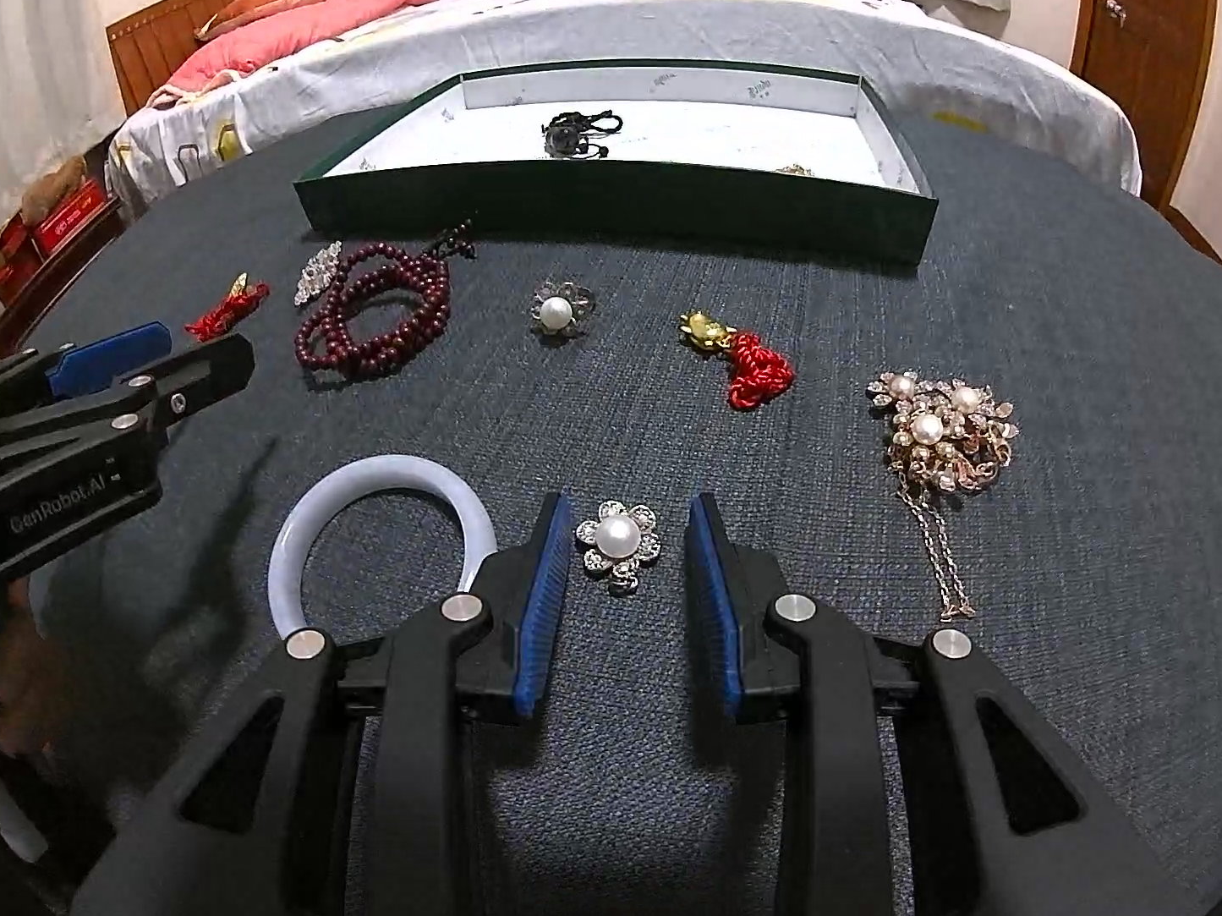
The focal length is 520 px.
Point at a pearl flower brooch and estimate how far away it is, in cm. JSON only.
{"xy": [618, 539], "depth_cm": 12.4}
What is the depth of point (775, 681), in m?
0.065
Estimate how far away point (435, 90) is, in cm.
35.6
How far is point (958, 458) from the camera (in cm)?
12.8
